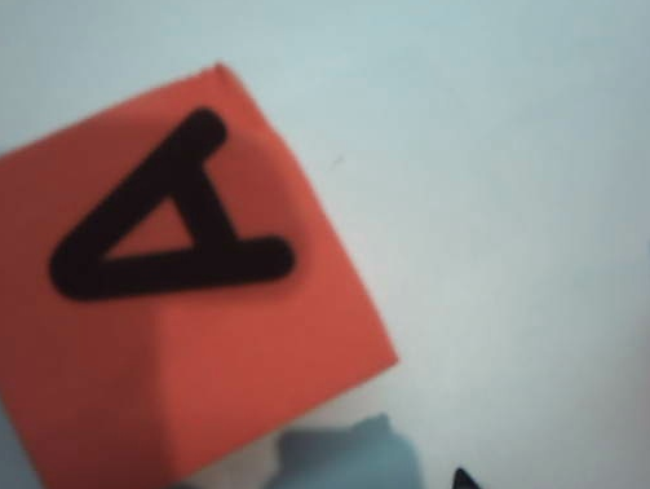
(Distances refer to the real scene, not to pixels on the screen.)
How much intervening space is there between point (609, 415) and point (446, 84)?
8.4cm

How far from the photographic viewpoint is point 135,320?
7.6 cm

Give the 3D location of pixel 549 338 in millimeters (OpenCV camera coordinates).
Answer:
(51, 21, 132)

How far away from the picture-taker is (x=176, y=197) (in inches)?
3.06

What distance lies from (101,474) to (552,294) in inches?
3.98

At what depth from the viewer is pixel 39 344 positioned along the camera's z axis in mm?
74

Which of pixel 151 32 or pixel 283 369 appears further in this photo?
pixel 151 32

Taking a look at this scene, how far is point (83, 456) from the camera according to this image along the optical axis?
0.241 feet

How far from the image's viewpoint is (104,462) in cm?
7.4

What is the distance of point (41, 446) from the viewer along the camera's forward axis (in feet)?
0.24

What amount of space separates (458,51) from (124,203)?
91 millimetres

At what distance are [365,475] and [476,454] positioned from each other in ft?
0.08

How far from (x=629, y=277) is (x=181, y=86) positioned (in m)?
0.11

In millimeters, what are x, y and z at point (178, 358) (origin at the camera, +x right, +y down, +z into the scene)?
(-19, 15, 76)

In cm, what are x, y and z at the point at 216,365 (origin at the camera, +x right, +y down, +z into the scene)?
(-1.4, 1.6, 7.6)

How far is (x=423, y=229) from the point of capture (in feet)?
0.43

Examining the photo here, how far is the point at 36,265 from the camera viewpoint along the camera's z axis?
75mm

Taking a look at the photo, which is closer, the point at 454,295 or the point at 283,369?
the point at 283,369

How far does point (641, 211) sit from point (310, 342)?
0.10 metres

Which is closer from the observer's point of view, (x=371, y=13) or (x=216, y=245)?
(x=216, y=245)

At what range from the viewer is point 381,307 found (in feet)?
0.43
